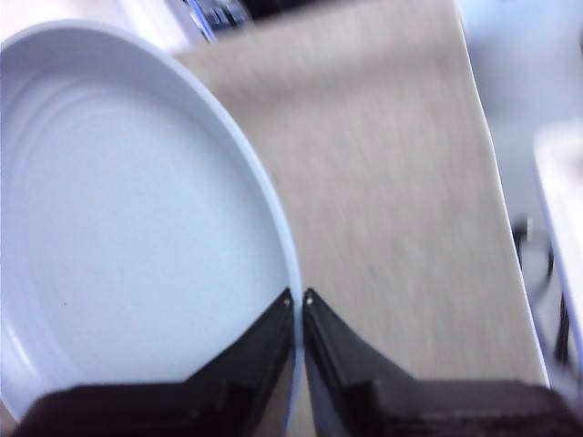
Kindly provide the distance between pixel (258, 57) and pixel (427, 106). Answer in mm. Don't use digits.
Three hundred twenty-nine millimetres
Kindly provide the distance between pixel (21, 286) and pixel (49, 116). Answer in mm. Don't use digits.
Seventy-nine millimetres
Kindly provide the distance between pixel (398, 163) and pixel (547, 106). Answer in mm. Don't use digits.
One thousand two hundred fifty-five millimetres
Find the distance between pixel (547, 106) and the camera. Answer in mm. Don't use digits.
One thousand four hundred thirty-one millimetres
